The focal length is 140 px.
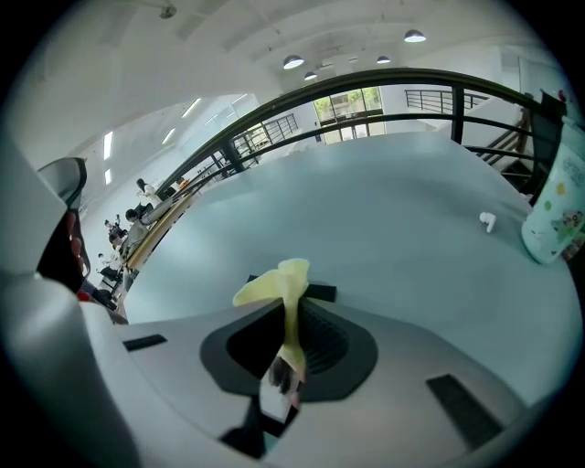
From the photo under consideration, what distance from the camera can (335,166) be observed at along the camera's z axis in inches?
13.38

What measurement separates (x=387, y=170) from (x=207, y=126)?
6.700 m

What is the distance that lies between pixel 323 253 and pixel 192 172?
6.894 metres

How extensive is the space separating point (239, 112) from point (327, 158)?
5967 millimetres

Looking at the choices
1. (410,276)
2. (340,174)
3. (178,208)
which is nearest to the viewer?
(410,276)

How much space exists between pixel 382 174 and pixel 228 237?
36.3cm

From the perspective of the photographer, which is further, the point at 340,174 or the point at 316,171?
the point at 316,171

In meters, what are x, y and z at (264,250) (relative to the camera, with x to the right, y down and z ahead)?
(-0.043, 0.037, 0.216)

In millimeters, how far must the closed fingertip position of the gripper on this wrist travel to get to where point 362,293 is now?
82

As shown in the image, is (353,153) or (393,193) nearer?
(393,193)

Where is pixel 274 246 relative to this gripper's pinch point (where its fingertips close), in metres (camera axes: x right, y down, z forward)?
(-0.020, -0.024, 0.109)

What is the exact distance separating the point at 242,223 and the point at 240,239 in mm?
53

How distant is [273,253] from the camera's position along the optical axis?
8.09 inches

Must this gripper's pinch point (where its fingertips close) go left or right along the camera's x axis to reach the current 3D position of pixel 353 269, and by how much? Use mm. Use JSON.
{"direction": "right", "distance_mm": 78}

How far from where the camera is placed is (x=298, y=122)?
5733 millimetres

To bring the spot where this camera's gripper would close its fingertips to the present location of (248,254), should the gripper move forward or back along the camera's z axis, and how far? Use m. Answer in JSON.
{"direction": "forward", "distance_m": 0.118}

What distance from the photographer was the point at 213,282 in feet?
0.677

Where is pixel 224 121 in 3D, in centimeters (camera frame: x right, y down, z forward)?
(-262.4, -420.2, 422.2)

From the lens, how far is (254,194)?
1.313 ft

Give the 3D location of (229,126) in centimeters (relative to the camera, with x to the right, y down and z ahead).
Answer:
(-39.6, -65.5, 71.6)

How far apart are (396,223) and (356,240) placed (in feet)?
0.211

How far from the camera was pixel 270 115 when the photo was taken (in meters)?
0.637

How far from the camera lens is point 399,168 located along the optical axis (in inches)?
9.41

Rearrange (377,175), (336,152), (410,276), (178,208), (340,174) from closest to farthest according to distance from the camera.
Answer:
(410,276), (377,175), (340,174), (336,152), (178,208)

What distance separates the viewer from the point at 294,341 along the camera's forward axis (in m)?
0.092

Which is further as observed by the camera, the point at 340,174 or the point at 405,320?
the point at 340,174

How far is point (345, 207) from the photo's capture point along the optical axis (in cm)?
21.9
